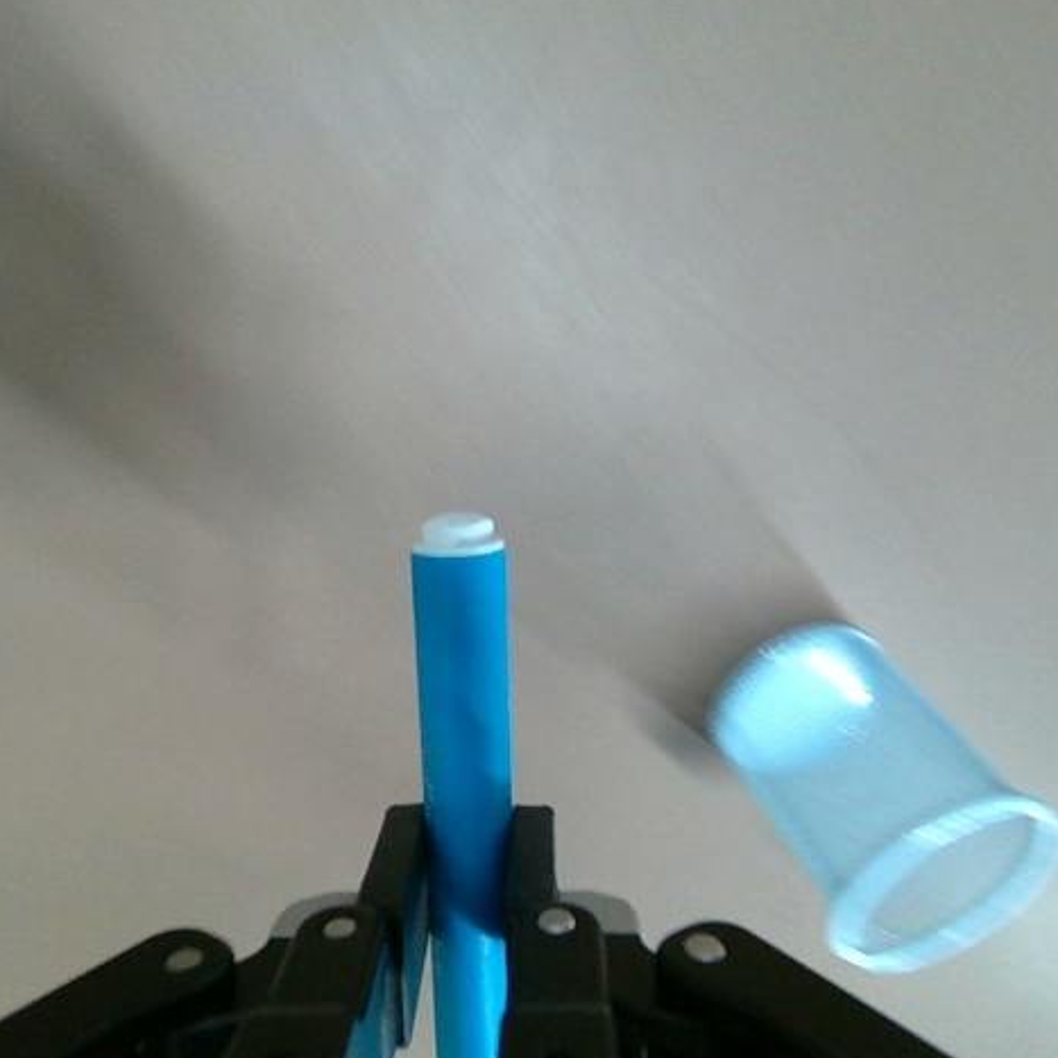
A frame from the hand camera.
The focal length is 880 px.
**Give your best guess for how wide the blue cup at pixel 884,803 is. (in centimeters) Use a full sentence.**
From the image, the width of the blue cup at pixel 884,803 is estimated at 7.3cm.

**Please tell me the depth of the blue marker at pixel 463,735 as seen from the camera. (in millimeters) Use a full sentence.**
From where the picture was taken, the blue marker at pixel 463,735 is about 137mm away.

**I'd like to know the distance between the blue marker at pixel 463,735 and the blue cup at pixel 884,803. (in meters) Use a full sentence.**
The segment joining the blue marker at pixel 463,735 and the blue cup at pixel 884,803 has a length of 0.214m.

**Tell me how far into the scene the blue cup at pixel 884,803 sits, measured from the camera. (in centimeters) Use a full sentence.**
From the viewpoint of this photo, the blue cup at pixel 884,803 is 29.5cm away.

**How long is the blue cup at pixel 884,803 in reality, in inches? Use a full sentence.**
Lengthwise, the blue cup at pixel 884,803 comes in at around 5.3in.

